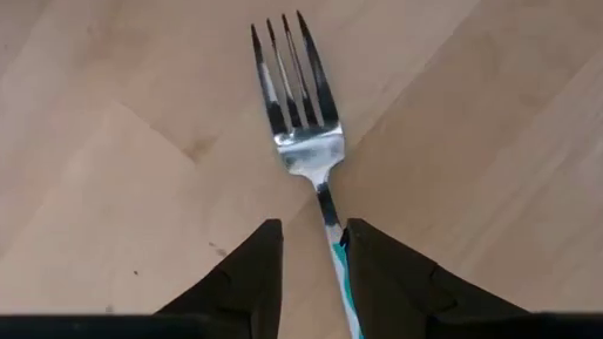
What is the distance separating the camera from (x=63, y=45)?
155 millimetres

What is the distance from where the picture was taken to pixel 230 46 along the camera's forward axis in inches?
6.09

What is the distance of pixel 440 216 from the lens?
0.530 feet

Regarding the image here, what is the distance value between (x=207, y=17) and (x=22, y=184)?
0.111m

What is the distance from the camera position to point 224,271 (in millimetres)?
72

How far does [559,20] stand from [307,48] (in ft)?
0.321

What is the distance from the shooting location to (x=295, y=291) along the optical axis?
0.165 metres

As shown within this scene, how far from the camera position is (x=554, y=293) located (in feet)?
0.541

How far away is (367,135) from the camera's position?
158 mm

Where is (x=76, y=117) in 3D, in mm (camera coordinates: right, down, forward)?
(-97, -22, 158)

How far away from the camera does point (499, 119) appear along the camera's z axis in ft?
0.517

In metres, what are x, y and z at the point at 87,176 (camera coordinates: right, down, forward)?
(-0.094, 0.003, 0.160)

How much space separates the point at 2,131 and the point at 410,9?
181 millimetres

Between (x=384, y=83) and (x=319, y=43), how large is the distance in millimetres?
31

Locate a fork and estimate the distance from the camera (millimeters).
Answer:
(298, 100), 157 millimeters
